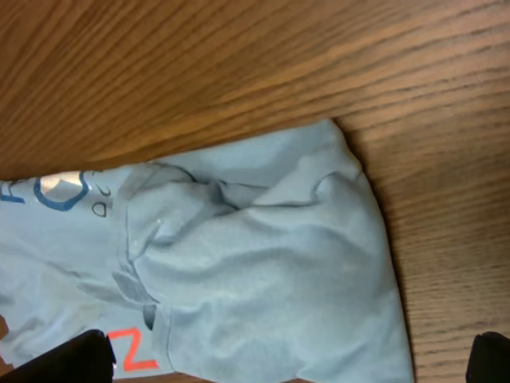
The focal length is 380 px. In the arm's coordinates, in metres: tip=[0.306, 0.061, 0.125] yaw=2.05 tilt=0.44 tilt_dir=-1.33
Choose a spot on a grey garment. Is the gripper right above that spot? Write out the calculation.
Grey garment: pixel (208, 248)
Where the gripper would land: (393, 203)
Offset right in the picture ≈ -0.099 m
Offset up in the picture ≈ -0.033 m
Picture right, in the arm's axes = (cos(yaw), sin(yaw)) = (cos(2.05), sin(2.05)) = (-0.461, 0.887)
Picture up, in the arm's axes = (-sin(yaw), cos(yaw)) = (-0.887, -0.461)
Move = offset right × picture right + offset up × picture up = -0.099 × (-0.461, 0.887) + (-0.033) × (-0.887, -0.461) = (0.075, -0.073) m
Target = tip + move = (0.306, 0.061) + (0.075, -0.073) = (0.381, -0.012) m
Distance to move = √(0.075² + (-0.073)²) = 0.105 m
Lined up (within 0.02 m)? 0.105 ≥ 0.02, so no
